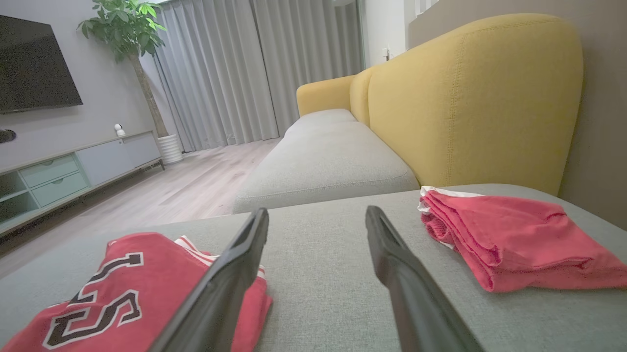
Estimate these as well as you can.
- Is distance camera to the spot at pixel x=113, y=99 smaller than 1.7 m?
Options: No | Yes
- No
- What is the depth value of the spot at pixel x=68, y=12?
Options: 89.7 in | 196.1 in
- 89.7 in
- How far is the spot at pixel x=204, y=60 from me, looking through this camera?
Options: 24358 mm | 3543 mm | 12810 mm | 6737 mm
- 3543 mm
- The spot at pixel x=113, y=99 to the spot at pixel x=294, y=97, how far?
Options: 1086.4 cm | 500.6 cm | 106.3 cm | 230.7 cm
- 230.7 cm
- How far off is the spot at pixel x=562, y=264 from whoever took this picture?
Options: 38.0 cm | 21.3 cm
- 21.3 cm
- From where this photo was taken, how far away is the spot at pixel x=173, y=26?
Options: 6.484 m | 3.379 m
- 3.379 m
